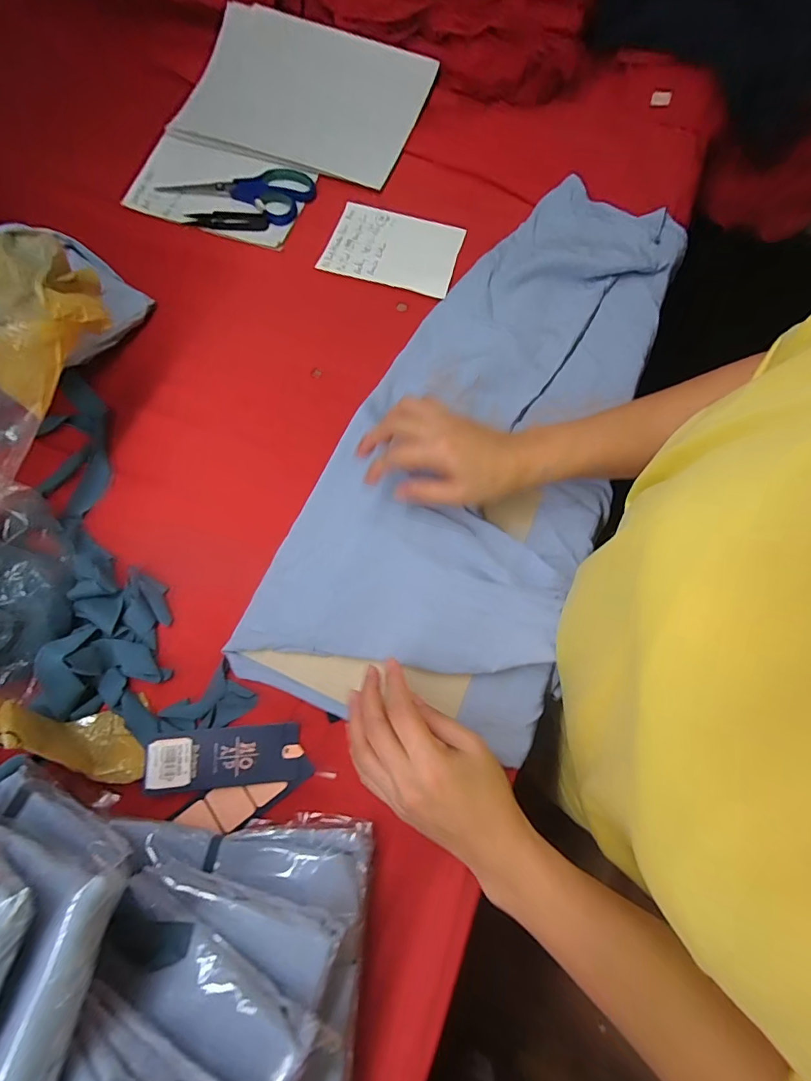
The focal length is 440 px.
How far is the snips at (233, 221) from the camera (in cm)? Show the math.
Edges: (185, 219), (269, 222)
True span ≈ 9.9 cm
Apparent span = √((269 - 185)² + (222 - 219)²) = 84 px
Depth = focal length · true span / apparent span = 440 · 9.9 / 84 = 51.9 cm
